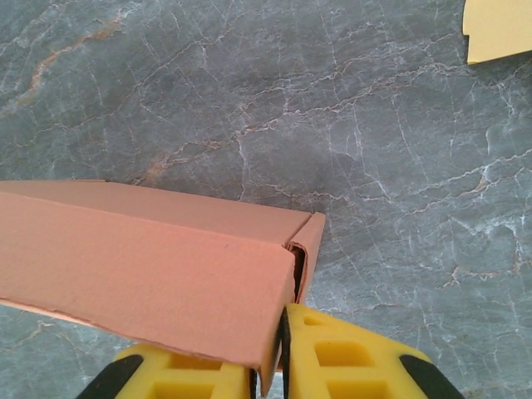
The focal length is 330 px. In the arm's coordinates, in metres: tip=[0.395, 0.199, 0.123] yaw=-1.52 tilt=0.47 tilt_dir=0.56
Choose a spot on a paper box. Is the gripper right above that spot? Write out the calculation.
Paper box: pixel (184, 273)
Where the gripper would land: (270, 319)
Error right in the picture ≈ -0.019 m
Error up in the picture ≈ 0.017 m
Picture right, in the arm's axes = (cos(yaw), sin(yaw)) = (cos(-1.52), sin(-1.52)) = (0.051, -0.999)
Picture up, in the arm's axes = (-sin(yaw), cos(yaw)) = (0.999, 0.051)
Move = error right × picture right + error up × picture up = -0.019 × (0.051, -0.999) + 0.017 × (0.999, 0.051) = (0.016, 0.020) m
Target = tip + move = (0.395, 0.199) + (0.016, 0.020) = (0.411, 0.219) m
Length of the move = √(0.016² + 0.020²) = 0.026 m
Lined up (within 0.02 m)? 0.026 ≥ 0.02, so no
